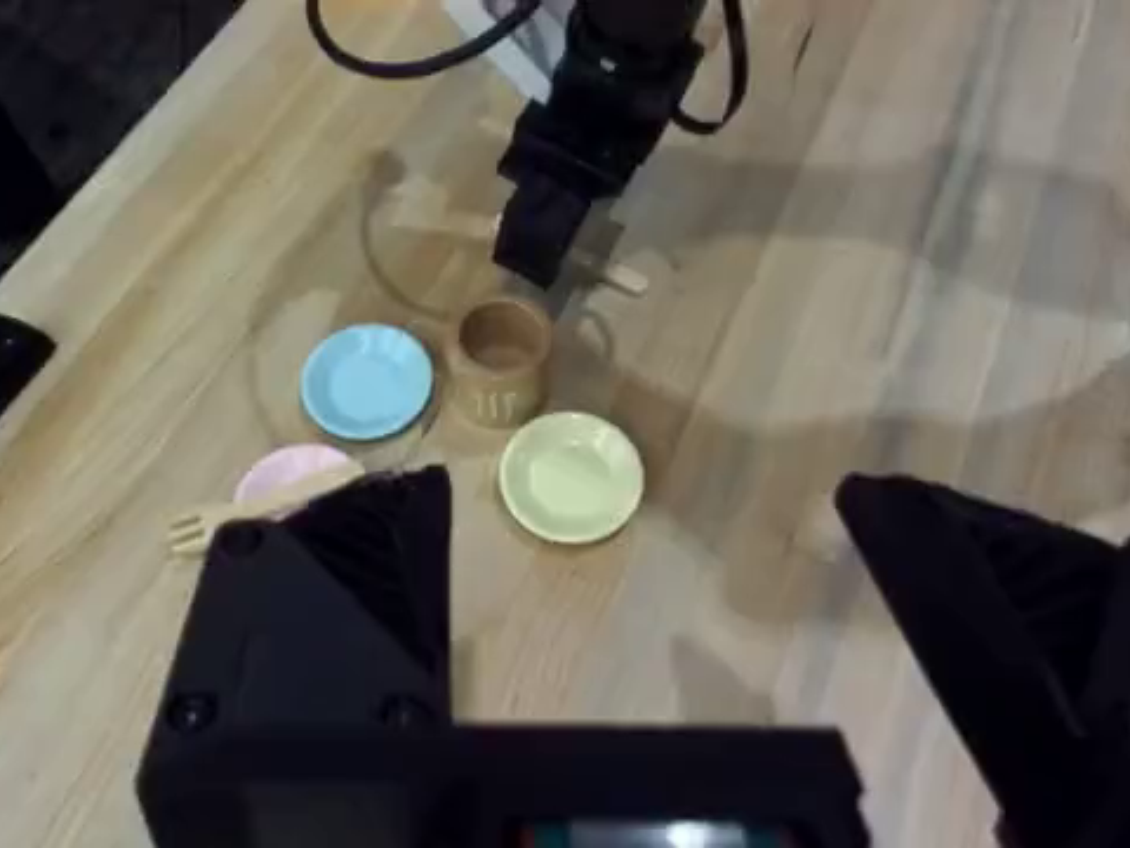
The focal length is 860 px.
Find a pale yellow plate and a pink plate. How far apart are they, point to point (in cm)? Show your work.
Pale yellow plate: pixel (570, 462), depth ≈ 48.9 cm
Pink plate: pixel (300, 460), depth ≈ 49.4 cm
Difference in the image plane ≈ 15.5 cm
Depth difference = 49.4 - 48.9 = 0.5 cm
Total distance = √(difference in the image plane² + depth difference²) = √(15.5² + 0.5²) = 15.5 cm
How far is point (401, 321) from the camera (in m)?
0.545
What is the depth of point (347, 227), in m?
0.581
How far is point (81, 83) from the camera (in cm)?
186.8
